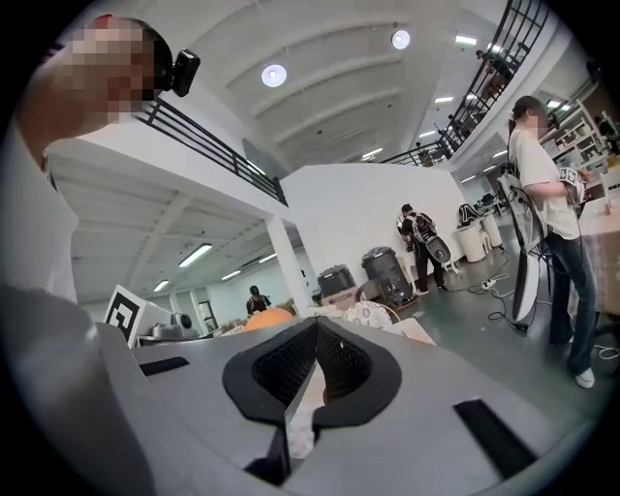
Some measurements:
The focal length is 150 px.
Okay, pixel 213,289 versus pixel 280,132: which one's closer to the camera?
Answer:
Pixel 280,132 is closer.
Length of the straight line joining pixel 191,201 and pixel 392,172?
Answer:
Straight line: 12.5 ft.
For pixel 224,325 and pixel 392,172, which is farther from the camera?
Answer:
Pixel 224,325 is deeper.
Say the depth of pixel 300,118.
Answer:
13.9 ft from the camera.
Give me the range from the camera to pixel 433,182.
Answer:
Roughly 8.6 ft from the viewpoint.
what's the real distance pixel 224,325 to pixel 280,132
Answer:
I get 26.7 ft.
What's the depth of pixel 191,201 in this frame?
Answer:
I'd estimate 5.1 ft.
